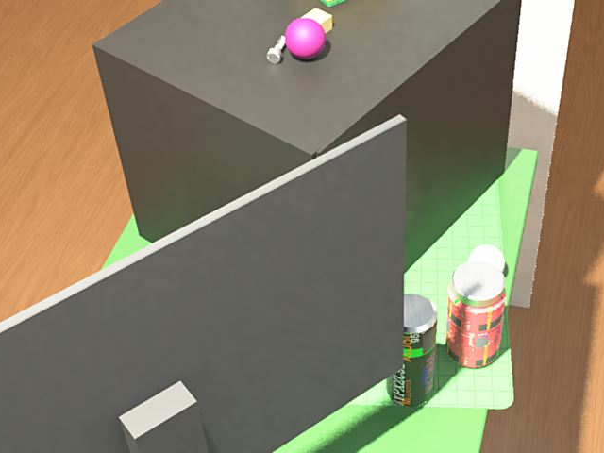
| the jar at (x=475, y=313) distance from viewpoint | 1.08m. |
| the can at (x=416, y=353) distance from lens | 1.05m. |
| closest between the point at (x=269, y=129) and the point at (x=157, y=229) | The point at (x=269, y=129). |
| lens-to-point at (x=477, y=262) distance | 1.10m. |
